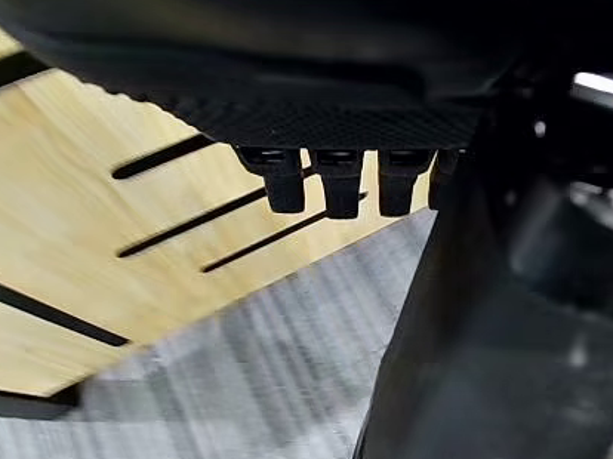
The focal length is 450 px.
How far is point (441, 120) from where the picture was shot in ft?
0.220

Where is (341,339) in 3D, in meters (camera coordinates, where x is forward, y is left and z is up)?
(0.639, -0.051, -0.161)

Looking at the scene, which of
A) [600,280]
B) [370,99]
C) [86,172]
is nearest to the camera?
[600,280]

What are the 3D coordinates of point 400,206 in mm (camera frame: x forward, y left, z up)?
(149, -32, 8)

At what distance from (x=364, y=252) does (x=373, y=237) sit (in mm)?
29

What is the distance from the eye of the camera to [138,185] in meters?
0.331

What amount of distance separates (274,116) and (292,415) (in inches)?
23.62

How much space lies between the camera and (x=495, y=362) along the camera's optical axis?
0.168 feet

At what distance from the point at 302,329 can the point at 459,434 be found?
60.9 cm

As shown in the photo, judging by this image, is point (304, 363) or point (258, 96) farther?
point (304, 363)

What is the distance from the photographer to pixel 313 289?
0.677 m

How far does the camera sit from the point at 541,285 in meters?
0.045

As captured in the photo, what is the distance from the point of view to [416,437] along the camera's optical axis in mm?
62

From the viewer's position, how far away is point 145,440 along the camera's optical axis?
63.2 cm

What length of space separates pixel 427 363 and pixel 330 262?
63.2 centimetres

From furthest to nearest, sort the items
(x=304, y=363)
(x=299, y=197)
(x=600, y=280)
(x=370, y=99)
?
(x=304, y=363) → (x=299, y=197) → (x=370, y=99) → (x=600, y=280)

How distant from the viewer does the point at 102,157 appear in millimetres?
298

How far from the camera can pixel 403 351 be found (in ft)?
0.215

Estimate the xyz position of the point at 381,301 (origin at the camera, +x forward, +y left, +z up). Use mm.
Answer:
(653, -112, -108)

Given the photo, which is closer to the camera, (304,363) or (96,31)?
(96,31)

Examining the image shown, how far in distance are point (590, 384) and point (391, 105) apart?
0.148ft

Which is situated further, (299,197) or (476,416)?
(299,197)

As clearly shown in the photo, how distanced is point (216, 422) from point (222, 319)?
14.4cm
